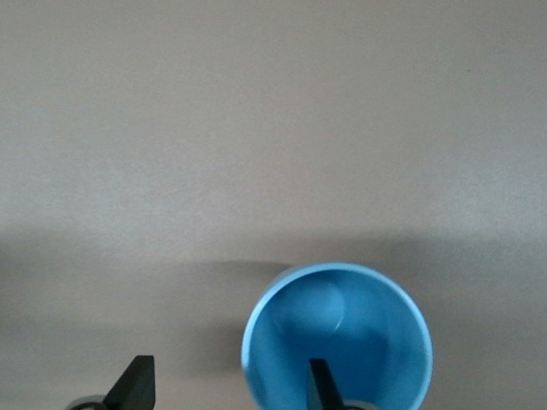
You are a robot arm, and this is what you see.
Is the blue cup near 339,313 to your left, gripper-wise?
No
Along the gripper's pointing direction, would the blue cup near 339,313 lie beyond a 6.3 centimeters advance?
Yes
